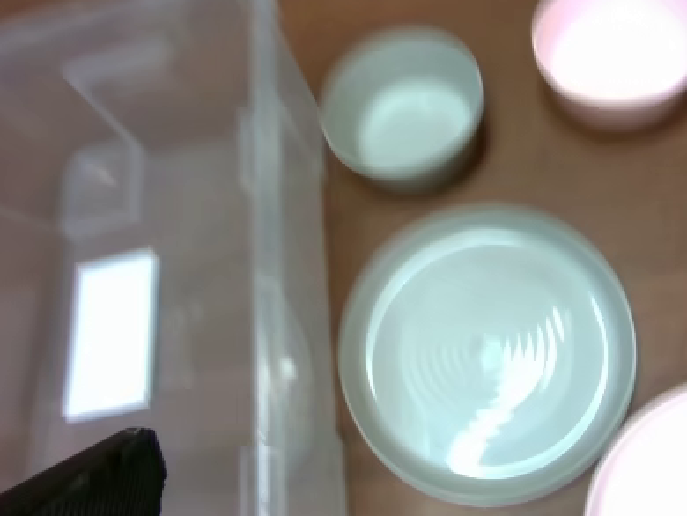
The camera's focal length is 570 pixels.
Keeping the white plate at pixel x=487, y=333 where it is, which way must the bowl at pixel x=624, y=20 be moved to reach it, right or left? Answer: left
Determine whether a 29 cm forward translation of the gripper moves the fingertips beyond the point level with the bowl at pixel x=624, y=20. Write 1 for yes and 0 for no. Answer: 0
